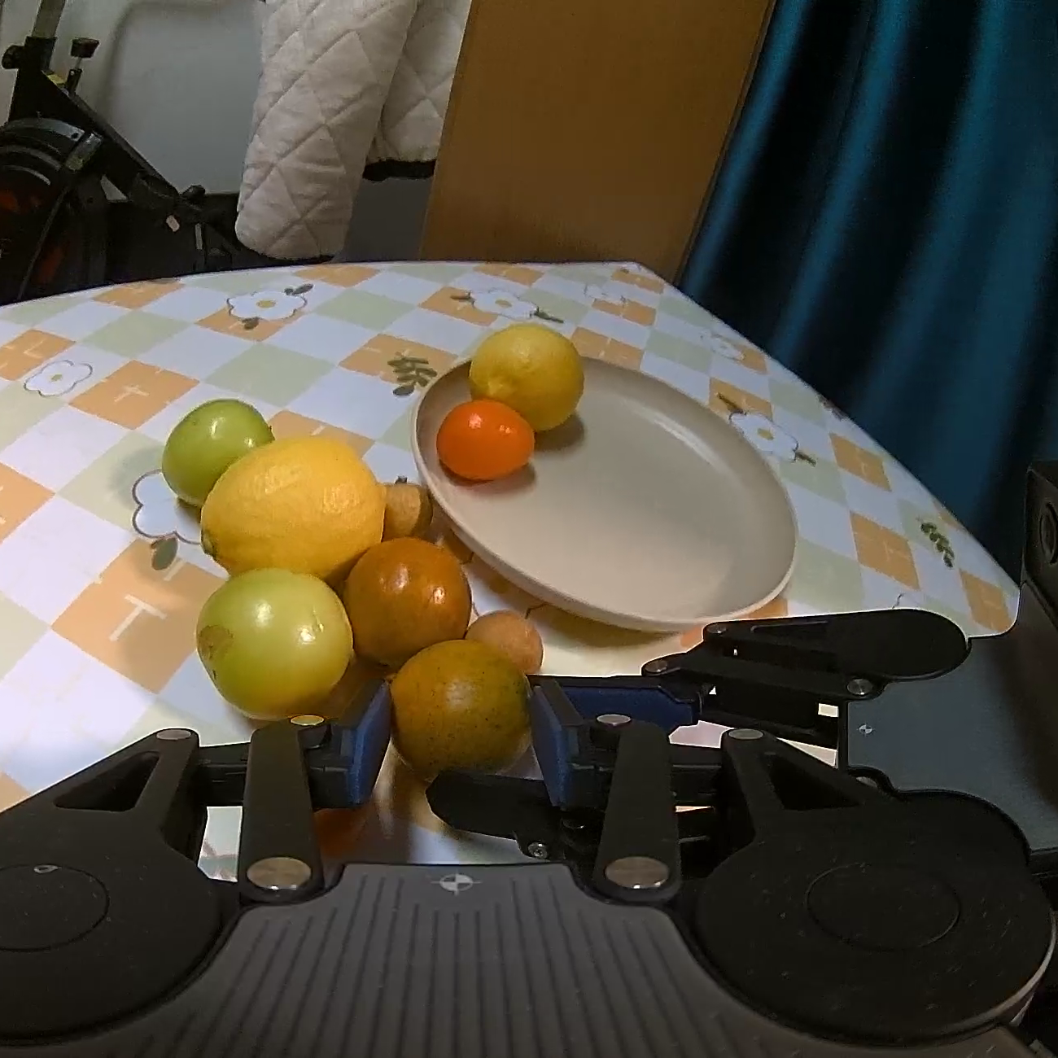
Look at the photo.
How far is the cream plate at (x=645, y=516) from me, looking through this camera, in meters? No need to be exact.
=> 0.29
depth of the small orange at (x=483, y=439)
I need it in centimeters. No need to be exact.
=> 27
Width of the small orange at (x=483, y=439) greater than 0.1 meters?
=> nope
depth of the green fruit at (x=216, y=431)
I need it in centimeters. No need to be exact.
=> 22
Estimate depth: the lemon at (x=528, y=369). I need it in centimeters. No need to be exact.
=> 28
